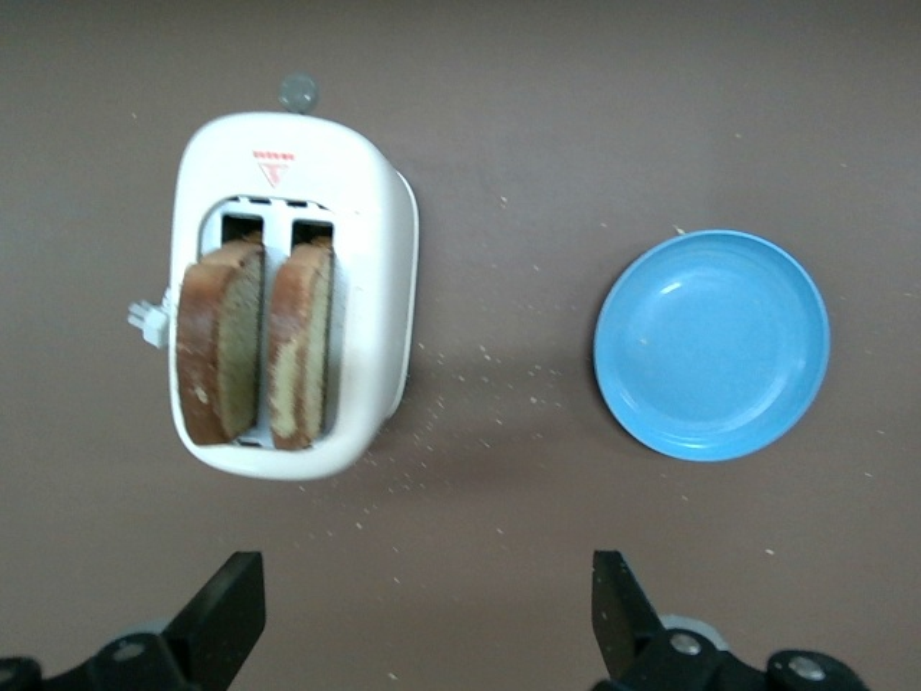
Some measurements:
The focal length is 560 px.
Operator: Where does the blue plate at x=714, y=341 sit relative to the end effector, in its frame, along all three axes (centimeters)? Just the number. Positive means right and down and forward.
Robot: [+22.9, -4.2, +33.0]
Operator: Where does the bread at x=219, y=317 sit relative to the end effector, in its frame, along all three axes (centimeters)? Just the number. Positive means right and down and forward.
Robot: [-10.8, -6.9, +10.9]
